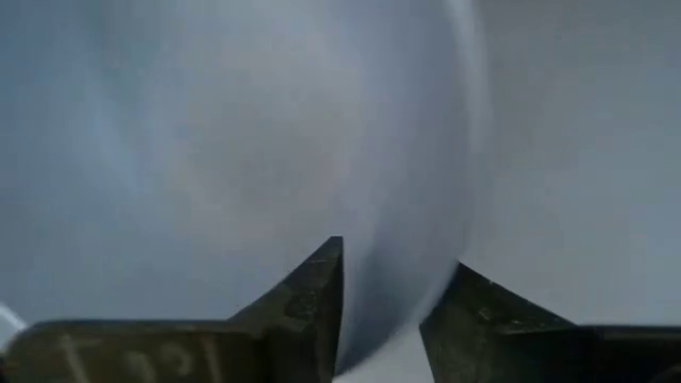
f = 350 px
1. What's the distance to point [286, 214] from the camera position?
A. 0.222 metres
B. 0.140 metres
B
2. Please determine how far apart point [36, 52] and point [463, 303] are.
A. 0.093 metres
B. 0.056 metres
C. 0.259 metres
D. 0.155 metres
D
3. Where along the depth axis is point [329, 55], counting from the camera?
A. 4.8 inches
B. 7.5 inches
A
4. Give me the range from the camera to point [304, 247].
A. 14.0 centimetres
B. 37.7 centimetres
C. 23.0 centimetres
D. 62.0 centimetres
A
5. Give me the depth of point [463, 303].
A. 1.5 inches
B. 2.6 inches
B
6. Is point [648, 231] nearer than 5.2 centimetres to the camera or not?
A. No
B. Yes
A
